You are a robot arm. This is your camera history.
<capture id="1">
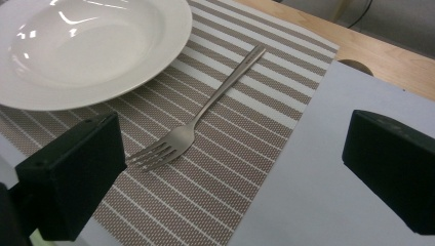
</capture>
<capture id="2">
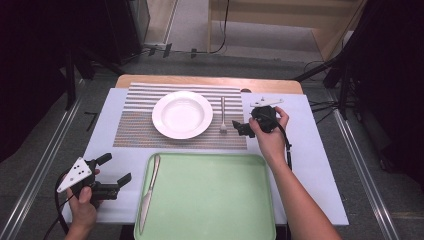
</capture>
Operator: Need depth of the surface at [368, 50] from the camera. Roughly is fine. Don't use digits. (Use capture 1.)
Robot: Twenty-nine centimetres
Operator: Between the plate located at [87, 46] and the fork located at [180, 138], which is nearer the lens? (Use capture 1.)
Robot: The fork
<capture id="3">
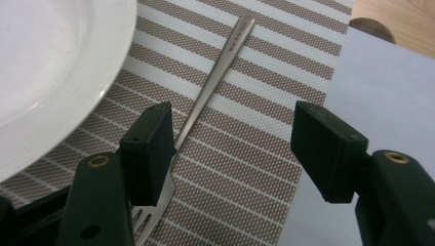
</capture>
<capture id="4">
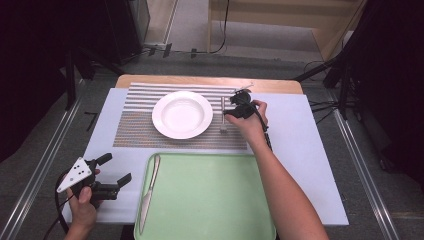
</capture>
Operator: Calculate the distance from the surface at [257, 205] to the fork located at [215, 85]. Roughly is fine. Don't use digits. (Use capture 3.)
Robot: Eight centimetres
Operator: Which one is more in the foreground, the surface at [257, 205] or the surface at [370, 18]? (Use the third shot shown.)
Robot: The surface at [257, 205]
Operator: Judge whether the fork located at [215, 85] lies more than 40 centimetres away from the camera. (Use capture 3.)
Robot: No
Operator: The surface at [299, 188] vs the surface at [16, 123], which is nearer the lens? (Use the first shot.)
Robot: The surface at [299, 188]
